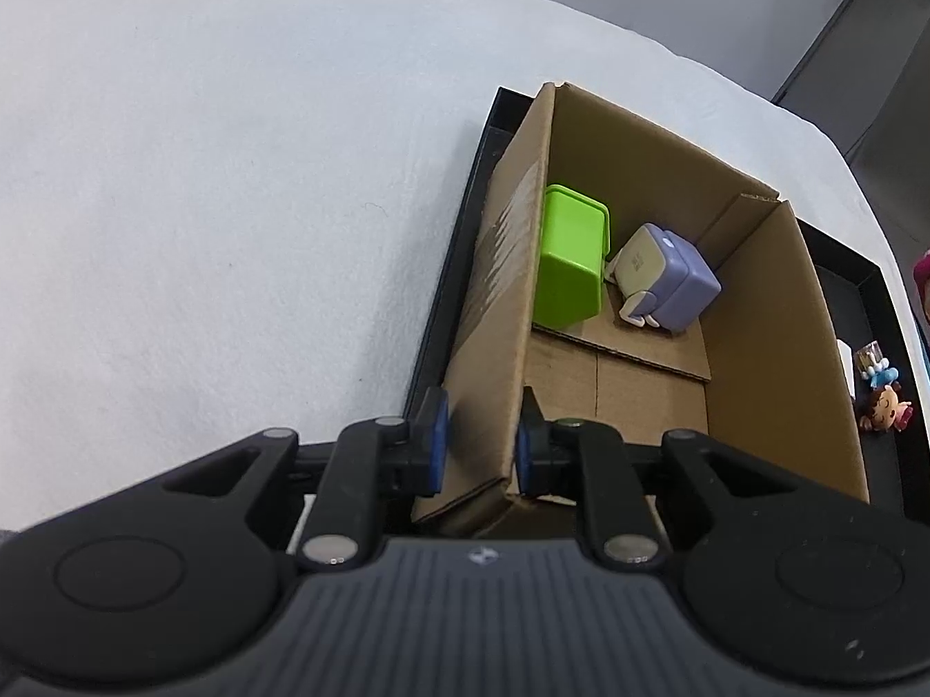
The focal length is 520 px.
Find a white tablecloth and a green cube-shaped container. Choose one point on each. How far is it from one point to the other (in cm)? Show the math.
White tablecloth: pixel (176, 162), depth ≈ 25.3 cm
Green cube-shaped container: pixel (570, 258), depth ≈ 22.1 cm
Difference in the image plane ≈ 22.0 cm
Depth difference = 25.3 - 22.1 = 3.2 cm
Straight-line distance = √(difference in the image plane² + depth difference²) = √(22.0² + 3.2²) = 22.2 cm
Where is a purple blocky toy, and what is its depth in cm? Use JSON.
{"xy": [666, 286], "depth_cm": 24.8}
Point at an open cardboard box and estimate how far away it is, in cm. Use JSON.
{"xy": [777, 341], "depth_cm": 21.9}
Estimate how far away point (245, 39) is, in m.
0.340
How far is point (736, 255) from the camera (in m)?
0.275
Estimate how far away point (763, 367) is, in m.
0.223
